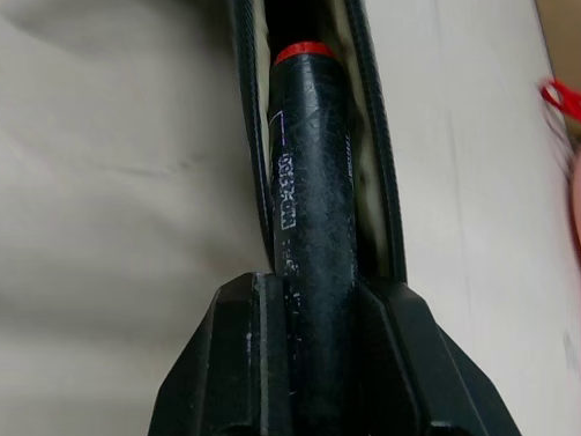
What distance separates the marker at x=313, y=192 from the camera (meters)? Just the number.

0.095

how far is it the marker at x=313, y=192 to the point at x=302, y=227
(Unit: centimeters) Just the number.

0.8

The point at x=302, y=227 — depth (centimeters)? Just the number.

9.2

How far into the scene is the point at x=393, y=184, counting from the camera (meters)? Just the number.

0.099

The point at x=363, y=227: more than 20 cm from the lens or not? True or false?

False

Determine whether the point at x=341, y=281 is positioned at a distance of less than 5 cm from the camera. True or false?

False

